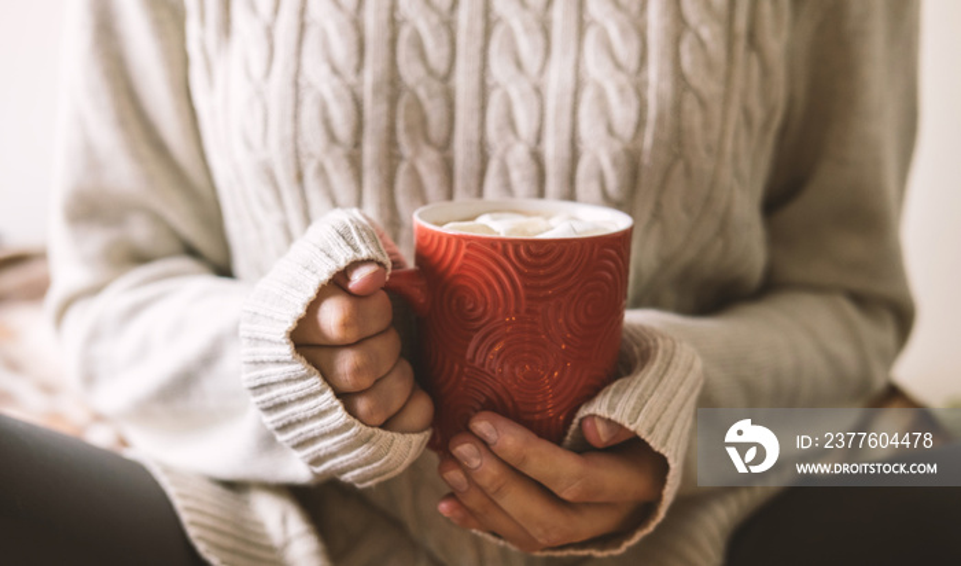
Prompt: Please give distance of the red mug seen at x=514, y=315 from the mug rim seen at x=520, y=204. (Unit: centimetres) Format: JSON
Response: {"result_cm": 6.7}

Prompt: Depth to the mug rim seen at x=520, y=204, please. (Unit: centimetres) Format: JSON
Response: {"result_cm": 35.8}

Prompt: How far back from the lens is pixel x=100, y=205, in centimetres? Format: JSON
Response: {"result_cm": 47.9}

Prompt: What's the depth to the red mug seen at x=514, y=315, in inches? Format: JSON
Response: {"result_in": 12.3}

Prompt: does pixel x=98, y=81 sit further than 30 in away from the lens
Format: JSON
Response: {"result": false}

